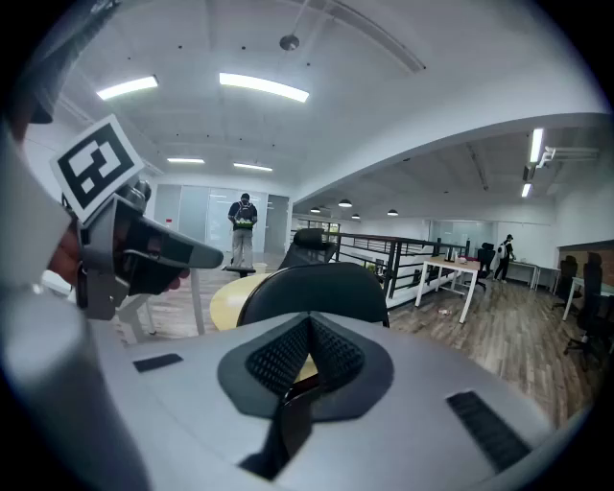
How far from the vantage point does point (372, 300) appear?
41.1cm

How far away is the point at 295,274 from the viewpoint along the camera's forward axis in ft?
1.063
